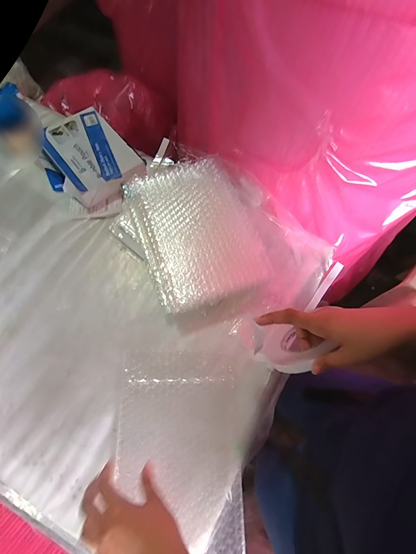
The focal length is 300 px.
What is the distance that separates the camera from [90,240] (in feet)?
1.97

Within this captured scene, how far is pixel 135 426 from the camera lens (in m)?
0.48

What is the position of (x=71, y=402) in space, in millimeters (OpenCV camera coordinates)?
(-223, 205, 493)

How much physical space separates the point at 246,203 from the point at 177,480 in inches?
20.44

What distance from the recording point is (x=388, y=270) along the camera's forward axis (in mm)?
1630

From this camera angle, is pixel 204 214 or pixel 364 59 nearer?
pixel 364 59

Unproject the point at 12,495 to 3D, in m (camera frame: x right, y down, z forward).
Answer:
(-0.284, 0.318, 0.438)

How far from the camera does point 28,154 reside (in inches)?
26.70

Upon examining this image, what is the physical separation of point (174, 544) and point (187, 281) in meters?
0.35

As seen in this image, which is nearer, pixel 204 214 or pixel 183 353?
pixel 183 353

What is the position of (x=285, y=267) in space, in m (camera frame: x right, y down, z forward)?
(0.152, -0.018, 0.594)

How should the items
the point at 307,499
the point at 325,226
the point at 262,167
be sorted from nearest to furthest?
the point at 307,499 < the point at 262,167 < the point at 325,226

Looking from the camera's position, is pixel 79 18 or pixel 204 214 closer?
pixel 204 214

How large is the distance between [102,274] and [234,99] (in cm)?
38.7

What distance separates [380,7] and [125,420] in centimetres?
61.5

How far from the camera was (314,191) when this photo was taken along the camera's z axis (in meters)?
0.57

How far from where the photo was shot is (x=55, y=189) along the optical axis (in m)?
0.64

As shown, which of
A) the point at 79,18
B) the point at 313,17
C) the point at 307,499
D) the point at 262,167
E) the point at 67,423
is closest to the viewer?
the point at 313,17

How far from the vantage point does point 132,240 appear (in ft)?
1.97

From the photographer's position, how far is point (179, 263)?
0.54 meters

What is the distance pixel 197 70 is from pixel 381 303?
97.6 centimetres

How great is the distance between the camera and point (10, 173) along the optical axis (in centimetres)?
67.6

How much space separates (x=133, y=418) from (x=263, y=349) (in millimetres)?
236
